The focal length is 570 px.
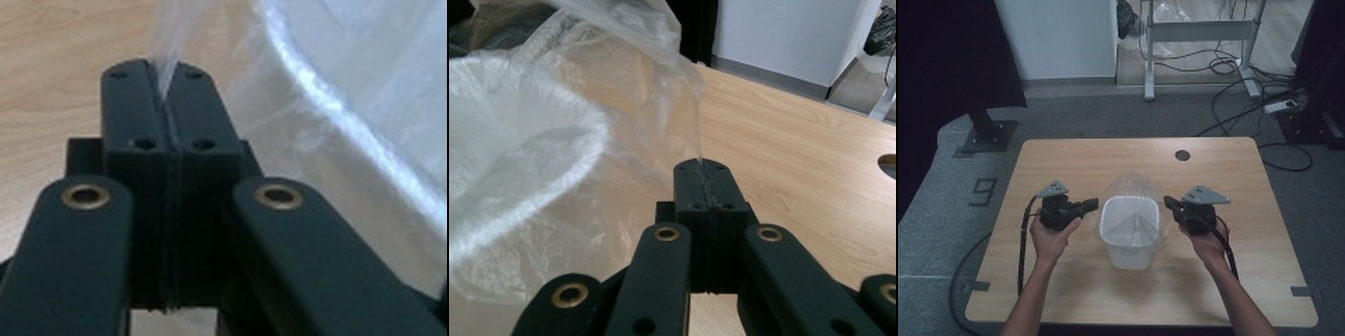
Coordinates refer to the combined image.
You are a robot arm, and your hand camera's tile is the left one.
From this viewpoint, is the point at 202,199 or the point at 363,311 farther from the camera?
the point at 202,199

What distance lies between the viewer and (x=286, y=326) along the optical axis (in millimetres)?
64

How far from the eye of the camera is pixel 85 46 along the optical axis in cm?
32.8

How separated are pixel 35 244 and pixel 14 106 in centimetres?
22.9

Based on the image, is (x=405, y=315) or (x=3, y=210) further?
(x=3, y=210)

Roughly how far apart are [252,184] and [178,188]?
0.036ft

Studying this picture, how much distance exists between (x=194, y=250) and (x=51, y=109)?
0.711 ft

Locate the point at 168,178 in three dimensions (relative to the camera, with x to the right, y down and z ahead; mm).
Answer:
(-8, 2, 85)

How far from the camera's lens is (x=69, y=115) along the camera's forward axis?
0.289 meters

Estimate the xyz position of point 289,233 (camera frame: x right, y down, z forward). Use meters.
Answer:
(0.008, 0.008, 0.073)

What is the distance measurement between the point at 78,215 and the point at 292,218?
0.089 feet

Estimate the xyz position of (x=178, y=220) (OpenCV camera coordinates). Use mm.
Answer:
(-7, 8, 87)

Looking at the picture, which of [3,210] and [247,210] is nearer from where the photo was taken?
[247,210]

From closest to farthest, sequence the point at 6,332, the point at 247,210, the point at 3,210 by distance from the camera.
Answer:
the point at 6,332 → the point at 247,210 → the point at 3,210

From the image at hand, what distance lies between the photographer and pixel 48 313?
2.19 inches

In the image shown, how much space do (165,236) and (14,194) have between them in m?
0.178

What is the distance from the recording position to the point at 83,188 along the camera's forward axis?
0.253 ft

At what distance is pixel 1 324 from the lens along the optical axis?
0.053 metres

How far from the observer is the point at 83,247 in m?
0.066

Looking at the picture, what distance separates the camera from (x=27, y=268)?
0.061 m

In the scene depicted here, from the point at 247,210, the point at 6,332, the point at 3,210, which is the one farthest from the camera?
the point at 3,210

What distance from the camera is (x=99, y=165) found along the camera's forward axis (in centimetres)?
9.2
